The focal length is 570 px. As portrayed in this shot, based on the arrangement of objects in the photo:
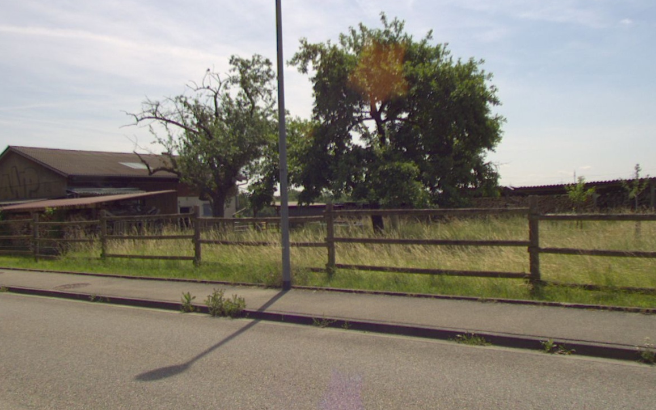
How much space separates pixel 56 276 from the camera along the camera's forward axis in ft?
47.2

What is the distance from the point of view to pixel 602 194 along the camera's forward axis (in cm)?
3042

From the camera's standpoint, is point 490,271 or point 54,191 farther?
point 54,191

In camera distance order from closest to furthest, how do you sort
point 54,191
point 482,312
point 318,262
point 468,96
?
point 482,312 → point 318,262 → point 468,96 → point 54,191

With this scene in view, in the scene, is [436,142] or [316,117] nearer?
[436,142]

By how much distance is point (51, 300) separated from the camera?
1129 cm

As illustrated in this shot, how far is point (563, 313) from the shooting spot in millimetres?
7573

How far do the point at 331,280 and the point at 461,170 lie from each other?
9.30 m

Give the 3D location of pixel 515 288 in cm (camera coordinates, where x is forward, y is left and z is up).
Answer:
(911, -296, -128)

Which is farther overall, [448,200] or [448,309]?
[448,200]

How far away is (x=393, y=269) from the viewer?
10.2m

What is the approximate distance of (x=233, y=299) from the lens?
31.7 ft

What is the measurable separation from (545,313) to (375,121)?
1467cm

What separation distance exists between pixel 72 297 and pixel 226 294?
11.4ft

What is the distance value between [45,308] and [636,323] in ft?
30.3

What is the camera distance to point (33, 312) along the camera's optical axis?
9682mm

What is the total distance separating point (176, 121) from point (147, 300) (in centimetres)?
1924

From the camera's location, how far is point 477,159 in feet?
61.5

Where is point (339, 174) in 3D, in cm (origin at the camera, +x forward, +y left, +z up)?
(1858, -36, 96)

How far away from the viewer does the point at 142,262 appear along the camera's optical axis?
14.4 meters

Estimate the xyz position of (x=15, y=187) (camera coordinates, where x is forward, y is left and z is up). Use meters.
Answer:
(38.77, 22.06, 1.21)

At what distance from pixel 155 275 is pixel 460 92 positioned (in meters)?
11.3

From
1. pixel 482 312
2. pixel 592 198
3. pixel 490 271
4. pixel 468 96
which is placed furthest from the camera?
pixel 592 198
